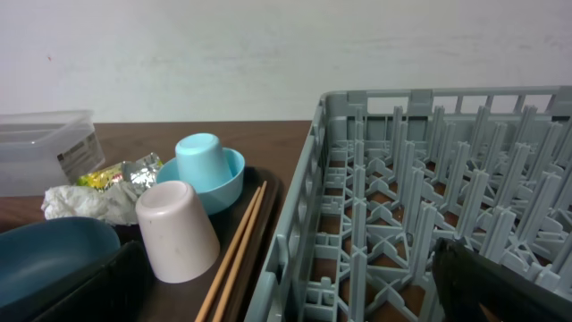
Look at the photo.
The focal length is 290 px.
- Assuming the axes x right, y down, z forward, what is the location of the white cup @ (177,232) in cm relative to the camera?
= (-9.7, 6.6, 26.4)
